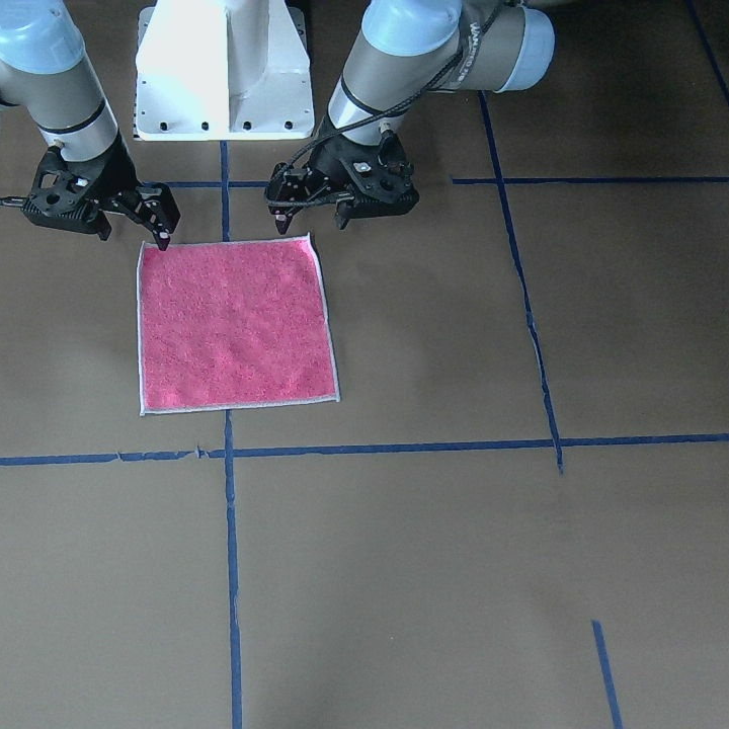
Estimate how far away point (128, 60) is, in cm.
108.3
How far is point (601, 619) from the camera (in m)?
0.776
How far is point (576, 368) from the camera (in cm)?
90.4
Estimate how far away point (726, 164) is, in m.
1.063
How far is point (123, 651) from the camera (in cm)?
74.5
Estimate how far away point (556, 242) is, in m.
0.982
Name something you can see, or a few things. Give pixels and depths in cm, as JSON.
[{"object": "white mounting post", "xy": [205, 69], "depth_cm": 100.4}]
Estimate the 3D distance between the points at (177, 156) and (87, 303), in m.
0.265
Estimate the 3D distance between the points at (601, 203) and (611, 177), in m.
0.052
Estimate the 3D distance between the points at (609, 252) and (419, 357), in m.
0.326
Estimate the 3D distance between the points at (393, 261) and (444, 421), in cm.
23.7
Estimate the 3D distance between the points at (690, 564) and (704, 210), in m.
0.524
